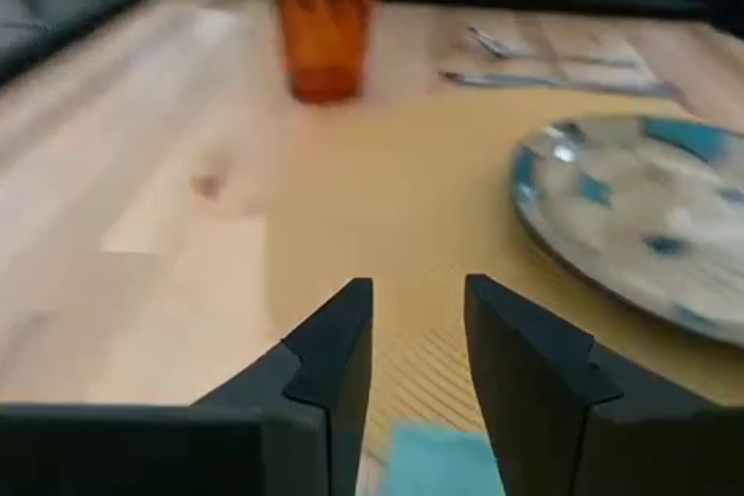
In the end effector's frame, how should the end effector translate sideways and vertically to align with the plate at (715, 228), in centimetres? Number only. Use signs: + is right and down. [+18.3, +5.2]
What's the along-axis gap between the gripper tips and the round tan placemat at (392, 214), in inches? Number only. 7.7
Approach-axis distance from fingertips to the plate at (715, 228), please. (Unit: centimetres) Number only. 17.5
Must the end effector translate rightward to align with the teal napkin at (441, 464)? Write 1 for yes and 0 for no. 1
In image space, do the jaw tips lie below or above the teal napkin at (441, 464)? above
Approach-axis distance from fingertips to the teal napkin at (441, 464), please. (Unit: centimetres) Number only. 4.6
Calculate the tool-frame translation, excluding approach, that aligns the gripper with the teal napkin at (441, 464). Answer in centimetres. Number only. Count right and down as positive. [+1.4, +9.2]
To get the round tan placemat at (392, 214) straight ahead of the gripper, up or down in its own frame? down
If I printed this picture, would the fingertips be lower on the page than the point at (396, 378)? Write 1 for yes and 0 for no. 0
